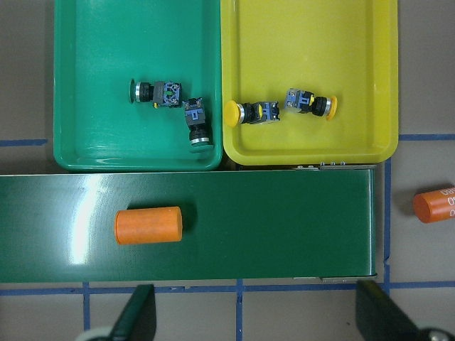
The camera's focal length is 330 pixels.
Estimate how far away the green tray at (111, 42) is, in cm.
49.4
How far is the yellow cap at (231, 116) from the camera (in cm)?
46.4
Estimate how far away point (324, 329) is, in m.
0.534
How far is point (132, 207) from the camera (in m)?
0.456
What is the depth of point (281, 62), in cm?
52.0
